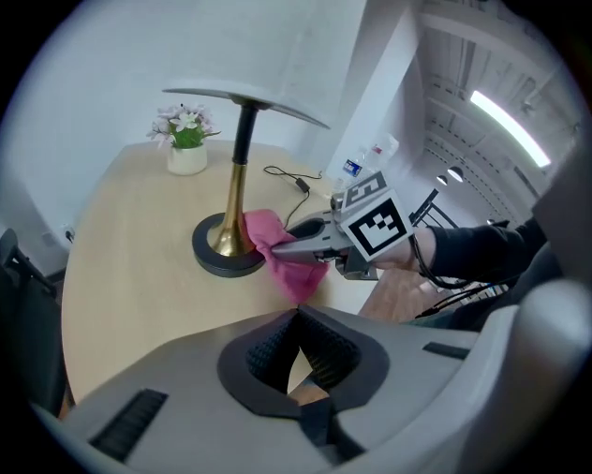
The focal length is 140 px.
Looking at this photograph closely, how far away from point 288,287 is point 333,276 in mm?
105

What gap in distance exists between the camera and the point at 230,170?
44.5 cm

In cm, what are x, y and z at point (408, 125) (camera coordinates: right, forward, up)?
(240.7, 203.5, 237.5)

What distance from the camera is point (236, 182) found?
16.7cm

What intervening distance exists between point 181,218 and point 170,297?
0.536ft

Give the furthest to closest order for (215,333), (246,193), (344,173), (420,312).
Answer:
(420,312)
(344,173)
(246,193)
(215,333)

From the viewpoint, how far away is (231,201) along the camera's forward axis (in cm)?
18.2

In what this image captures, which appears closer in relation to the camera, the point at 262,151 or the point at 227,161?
the point at 227,161

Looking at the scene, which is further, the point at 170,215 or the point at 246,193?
the point at 246,193

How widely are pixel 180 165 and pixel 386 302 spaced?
196.6 cm

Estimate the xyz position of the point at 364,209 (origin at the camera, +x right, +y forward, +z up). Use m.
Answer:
(0.066, 0.125, 0.026)

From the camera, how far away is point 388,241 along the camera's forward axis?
0.140 m

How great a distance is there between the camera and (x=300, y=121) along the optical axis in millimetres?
914

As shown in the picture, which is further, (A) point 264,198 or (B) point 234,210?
(A) point 264,198

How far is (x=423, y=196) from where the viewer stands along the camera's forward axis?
10.858 ft

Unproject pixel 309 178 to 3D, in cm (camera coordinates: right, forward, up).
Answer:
(6.6, 65.4, 28.5)

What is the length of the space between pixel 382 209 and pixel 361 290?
21.1 centimetres

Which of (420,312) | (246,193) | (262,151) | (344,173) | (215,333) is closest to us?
(215,333)

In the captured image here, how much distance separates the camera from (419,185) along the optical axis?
3.352 meters

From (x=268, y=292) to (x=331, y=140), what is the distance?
1.271 m

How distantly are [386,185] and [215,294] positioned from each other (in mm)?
248

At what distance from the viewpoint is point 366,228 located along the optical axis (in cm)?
13.6

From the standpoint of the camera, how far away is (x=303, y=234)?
0.242 metres
